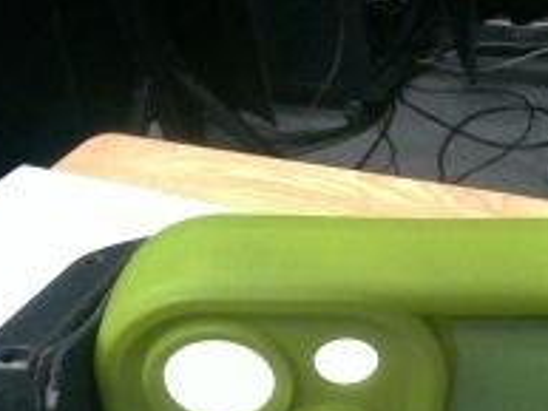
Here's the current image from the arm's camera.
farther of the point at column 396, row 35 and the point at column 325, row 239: the point at column 396, row 35
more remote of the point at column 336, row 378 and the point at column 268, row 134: the point at column 268, row 134
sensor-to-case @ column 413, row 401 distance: 7.0 cm
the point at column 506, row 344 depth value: 6.8 cm
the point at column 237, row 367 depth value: 7.0 cm
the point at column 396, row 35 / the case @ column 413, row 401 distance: 188.2 cm
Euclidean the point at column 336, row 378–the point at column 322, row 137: 168.6 cm
